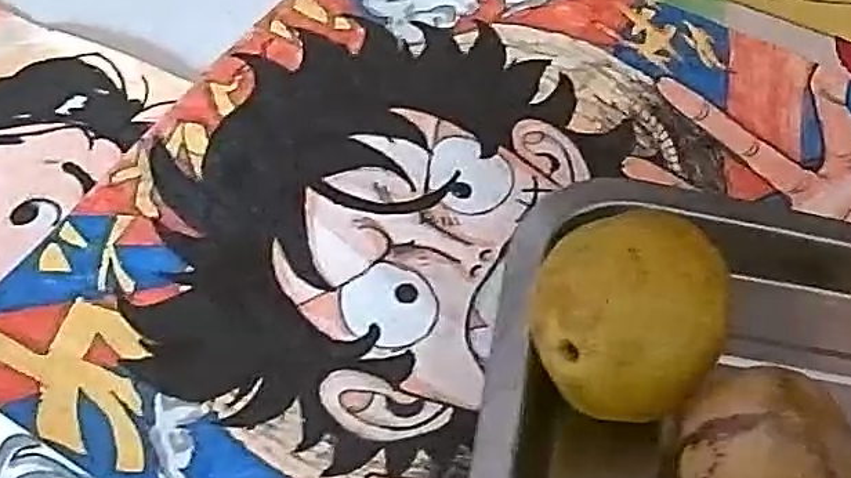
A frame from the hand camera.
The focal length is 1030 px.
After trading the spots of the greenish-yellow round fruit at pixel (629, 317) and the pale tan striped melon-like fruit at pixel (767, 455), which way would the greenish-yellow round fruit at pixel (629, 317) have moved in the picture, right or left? right
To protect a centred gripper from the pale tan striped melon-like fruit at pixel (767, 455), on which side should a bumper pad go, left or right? right
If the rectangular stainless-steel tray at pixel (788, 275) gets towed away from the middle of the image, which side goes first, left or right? right
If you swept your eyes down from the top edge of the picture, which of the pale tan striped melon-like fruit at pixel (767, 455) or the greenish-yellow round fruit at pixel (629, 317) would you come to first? the greenish-yellow round fruit
